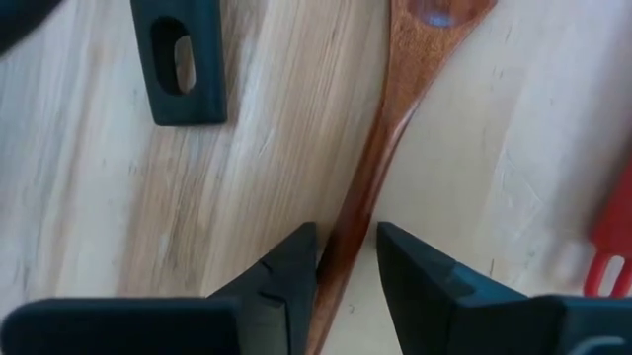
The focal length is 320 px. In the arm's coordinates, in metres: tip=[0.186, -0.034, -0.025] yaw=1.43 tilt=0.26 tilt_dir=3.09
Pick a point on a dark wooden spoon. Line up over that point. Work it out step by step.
Dark wooden spoon: at (380, 148)
Going straight down, the gripper lands at: (347, 235)
Error right in the image ≈ 0.009 m
Error up in the image ≈ 0.030 m
Image right, in the arm's axes = (cos(yaw), sin(yaw)) = (cos(1.43), sin(1.43)) = (0.140, 0.990)
Image up, in the arm's axes = (-sin(yaw), cos(yaw)) = (-0.990, 0.140)
Move = error right * image right + error up * image up = 0.009 * (0.140, 0.990) + 0.030 * (-0.990, 0.140) = (-0.028, 0.013) m
Goal = tip + move = (0.186, -0.034) + (-0.028, 0.013) = (0.158, -0.021) m
Distance to move = sqrt((-0.028)^2 + 0.013^2) = 0.031 m
Lined up before the move (within 0.02 m)? 0.031 >= 0.02, so no
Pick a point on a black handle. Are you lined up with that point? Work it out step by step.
Black handle: at (183, 59)
Going straight down, the gripper lands at: (347, 235)
Error right in the image ≈ -0.048 m
Error up in the image ≈ 0.056 m
Image right, in the arm's axes = (cos(yaw), sin(yaw)) = (cos(1.43), sin(1.43)) = (0.140, 0.990)
Image up, in the arm's axes = (-sin(yaw), cos(yaw)) = (-0.990, 0.140)
Move = error right * image right + error up * image up = -0.048 * (0.140, 0.990) + 0.056 * (-0.990, 0.140) = (-0.062, -0.040) m
Goal = tip + move = (0.186, -0.034) + (-0.062, -0.040) = (0.124, -0.074) m
Distance to move = sqrt((-0.062)^2 + (-0.040)^2) = 0.074 m
Lined up (within 0.02 m)? 0.074 >= 0.02, so no
